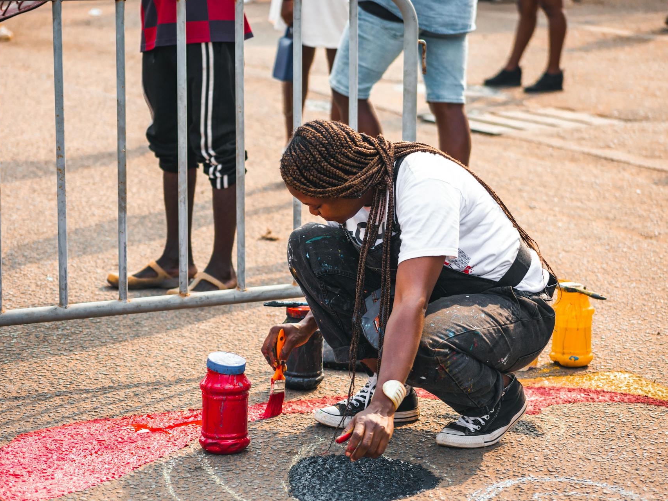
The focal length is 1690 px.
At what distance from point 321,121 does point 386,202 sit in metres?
0.32

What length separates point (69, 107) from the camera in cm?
1397

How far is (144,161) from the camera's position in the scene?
11729mm

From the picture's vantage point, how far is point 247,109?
1456 cm

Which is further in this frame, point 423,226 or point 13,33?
point 13,33

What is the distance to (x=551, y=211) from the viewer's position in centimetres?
1026

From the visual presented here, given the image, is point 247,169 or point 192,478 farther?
point 247,169

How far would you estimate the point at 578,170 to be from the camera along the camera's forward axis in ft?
39.1

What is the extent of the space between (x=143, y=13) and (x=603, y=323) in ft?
7.99

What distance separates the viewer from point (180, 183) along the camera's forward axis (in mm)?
6321

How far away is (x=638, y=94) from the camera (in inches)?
646

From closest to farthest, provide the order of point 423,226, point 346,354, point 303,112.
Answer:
point 423,226 < point 346,354 < point 303,112

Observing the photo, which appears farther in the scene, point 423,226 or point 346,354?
point 346,354

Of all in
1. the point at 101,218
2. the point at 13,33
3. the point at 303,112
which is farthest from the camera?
the point at 13,33

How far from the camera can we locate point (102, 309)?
6214 mm

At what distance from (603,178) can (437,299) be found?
642 cm

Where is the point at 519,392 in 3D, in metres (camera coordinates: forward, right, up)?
(5.42, 0.60, -0.46)

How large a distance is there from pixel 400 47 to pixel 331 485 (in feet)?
13.4

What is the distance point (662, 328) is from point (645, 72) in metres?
11.5

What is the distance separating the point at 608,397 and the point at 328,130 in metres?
1.70

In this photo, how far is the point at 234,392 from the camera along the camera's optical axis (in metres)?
4.93

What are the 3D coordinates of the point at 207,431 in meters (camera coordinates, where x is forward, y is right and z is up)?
(5.05, -0.38, -0.54)

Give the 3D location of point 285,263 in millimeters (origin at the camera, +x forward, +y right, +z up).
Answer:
(8565, -244, -65)
